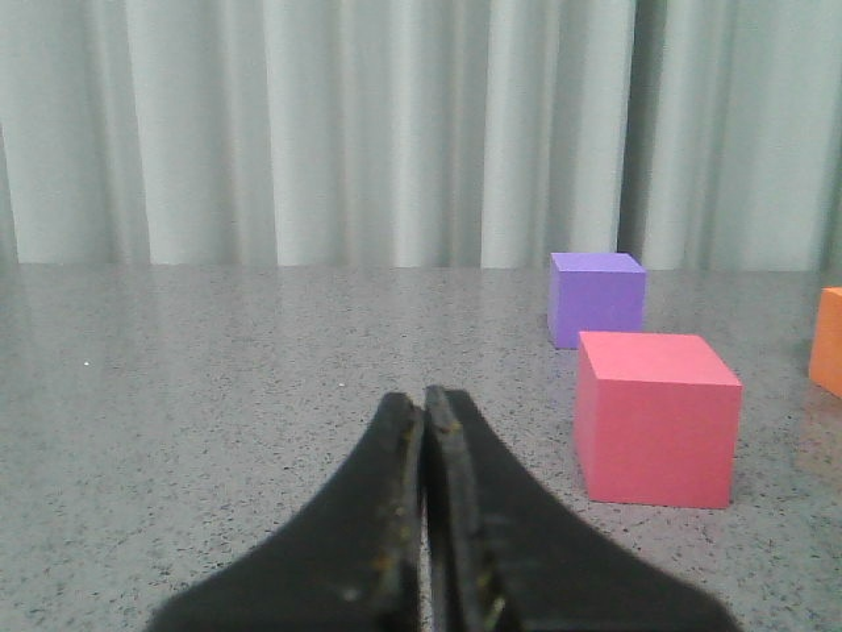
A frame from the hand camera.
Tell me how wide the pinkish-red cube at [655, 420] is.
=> About 2.9 in.
